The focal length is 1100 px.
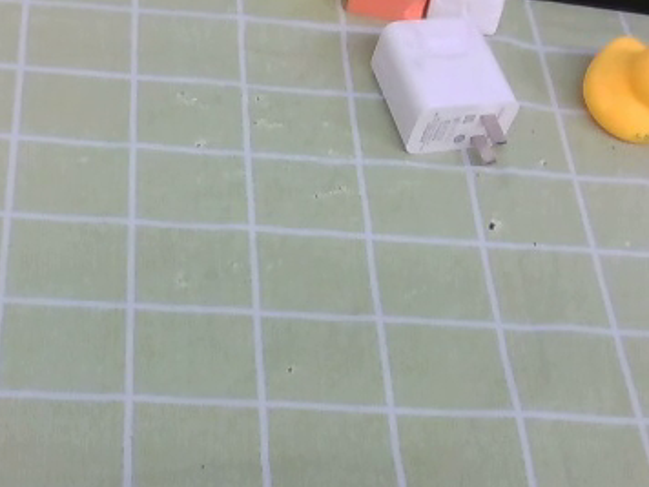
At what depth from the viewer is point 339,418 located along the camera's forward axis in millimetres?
405

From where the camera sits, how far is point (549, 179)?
504 mm

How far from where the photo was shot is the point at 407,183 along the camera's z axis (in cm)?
48.6

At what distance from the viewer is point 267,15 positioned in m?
0.534

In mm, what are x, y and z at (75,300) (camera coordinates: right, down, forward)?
(-94, 21, 412)

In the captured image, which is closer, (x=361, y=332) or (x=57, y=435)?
(x=57, y=435)

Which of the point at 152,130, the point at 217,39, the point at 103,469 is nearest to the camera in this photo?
the point at 103,469

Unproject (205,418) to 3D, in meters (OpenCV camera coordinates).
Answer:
(-0.043, 0.063, 0.392)

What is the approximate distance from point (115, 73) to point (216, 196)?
79 millimetres

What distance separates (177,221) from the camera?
0.446m

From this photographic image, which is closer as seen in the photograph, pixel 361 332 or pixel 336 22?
pixel 361 332

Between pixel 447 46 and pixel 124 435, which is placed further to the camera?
pixel 447 46

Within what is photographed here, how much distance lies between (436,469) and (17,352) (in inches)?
6.24

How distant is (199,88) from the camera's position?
0.495 meters

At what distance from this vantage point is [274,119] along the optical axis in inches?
19.43

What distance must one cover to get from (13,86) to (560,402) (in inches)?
10.32

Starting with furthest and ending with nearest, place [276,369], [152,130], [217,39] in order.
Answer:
[217,39] > [152,130] > [276,369]

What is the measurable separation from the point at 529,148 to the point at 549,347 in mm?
108

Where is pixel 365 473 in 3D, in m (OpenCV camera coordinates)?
(0.015, 0.082, 0.393)

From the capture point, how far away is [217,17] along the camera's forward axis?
52.7 cm

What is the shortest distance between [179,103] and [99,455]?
0.177m

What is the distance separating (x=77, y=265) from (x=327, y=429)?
11.6cm

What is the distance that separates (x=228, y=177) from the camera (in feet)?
1.531
